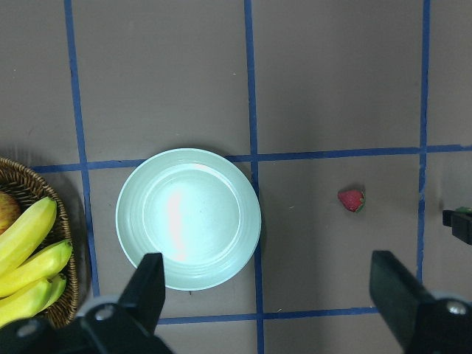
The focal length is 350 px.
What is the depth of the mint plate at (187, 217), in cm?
47.5
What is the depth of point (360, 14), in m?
0.464
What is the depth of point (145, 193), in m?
0.477
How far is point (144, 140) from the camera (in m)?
0.480
